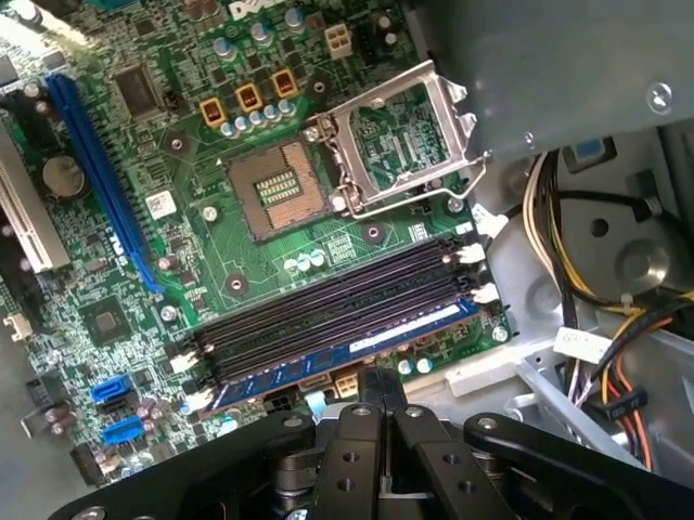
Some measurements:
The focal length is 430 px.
please estimate depth for the open processor socket
Use centimeters. Roughly is fine.

Approx. 21 cm

How far apart, point to point, are the open processor socket near (279,193) and the ram near (347,351), in centimeters? Roughly is fine.

Approx. 8 cm

If I'm looking through this camera, how far away is the ram, in centimeters? Roughly is fine.

Approx. 20 cm

Planning a pinch grasp: is the open processor socket narrower than the 6 cm finger gap?

Yes

